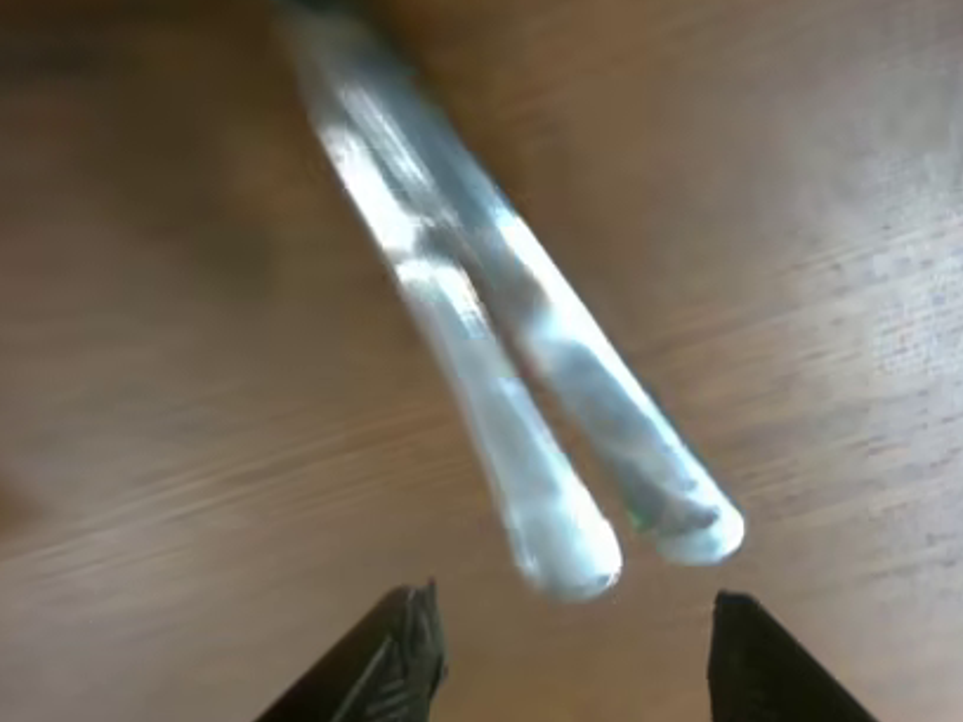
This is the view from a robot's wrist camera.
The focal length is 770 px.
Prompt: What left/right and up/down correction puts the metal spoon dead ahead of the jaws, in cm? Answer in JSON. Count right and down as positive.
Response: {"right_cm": -1.8, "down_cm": -3.9}

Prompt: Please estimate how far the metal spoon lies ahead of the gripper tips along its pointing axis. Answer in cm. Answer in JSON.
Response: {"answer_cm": 4.1}

